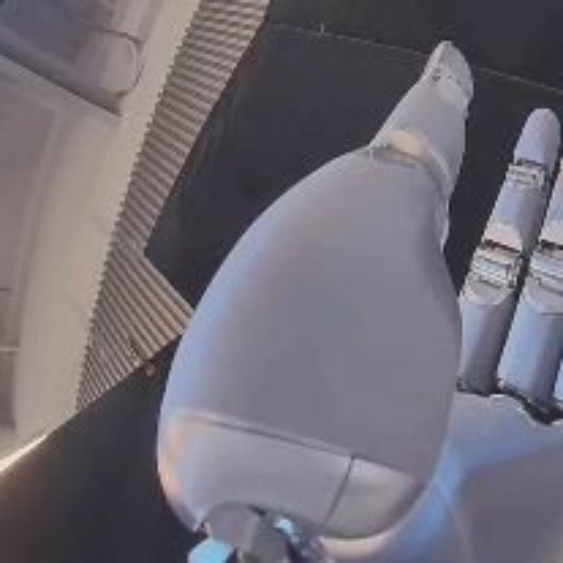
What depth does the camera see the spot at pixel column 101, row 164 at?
Roughly 184.1 cm.
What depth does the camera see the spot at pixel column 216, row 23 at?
Roughly 133.4 cm.
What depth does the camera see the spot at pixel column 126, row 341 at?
Roughly 155.7 cm.
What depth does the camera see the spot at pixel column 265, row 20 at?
Roughly 111.9 cm.
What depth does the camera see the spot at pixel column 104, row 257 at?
Roughly 174.9 cm.
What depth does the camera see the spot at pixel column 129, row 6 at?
Roughly 186.5 cm.
